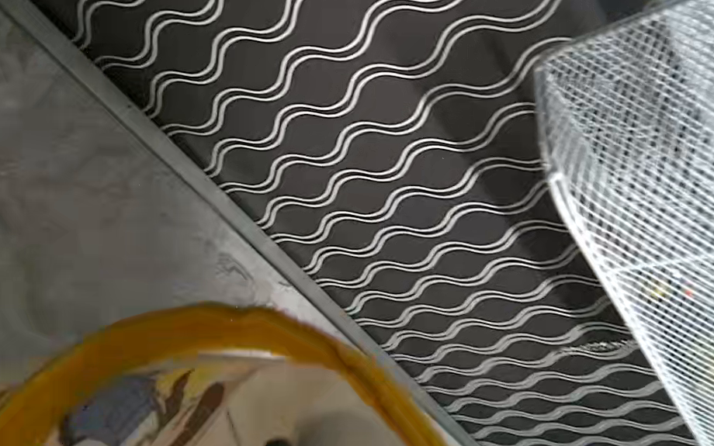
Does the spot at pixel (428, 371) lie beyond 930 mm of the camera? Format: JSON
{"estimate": false}
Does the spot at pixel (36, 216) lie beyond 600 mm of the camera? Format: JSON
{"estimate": false}
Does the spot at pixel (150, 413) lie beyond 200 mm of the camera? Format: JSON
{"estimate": false}
